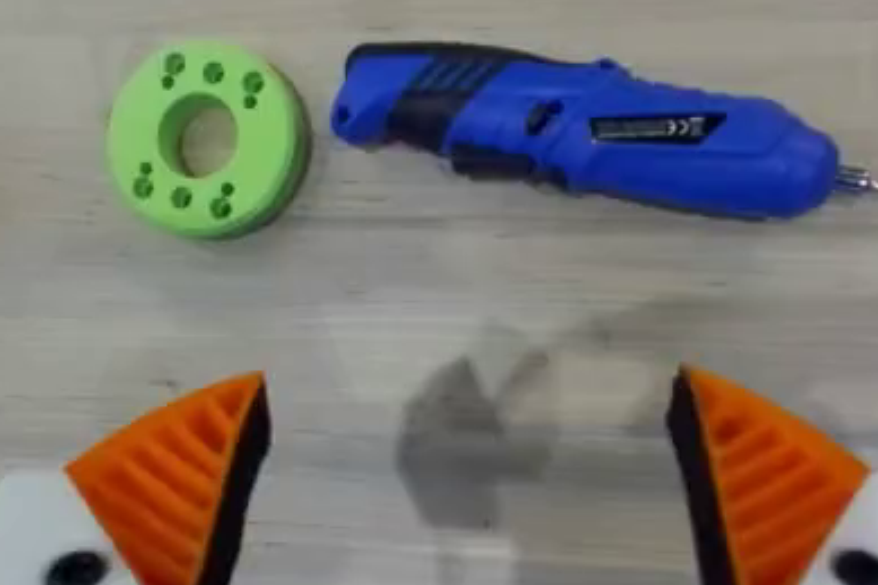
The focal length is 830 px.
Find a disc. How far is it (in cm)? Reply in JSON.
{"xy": [208, 136], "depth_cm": 38.3}
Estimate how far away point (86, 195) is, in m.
0.39
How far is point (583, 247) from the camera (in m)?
0.36
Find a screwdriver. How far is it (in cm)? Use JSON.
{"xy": [585, 127], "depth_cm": 31.9}
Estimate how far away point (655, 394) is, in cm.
35.4
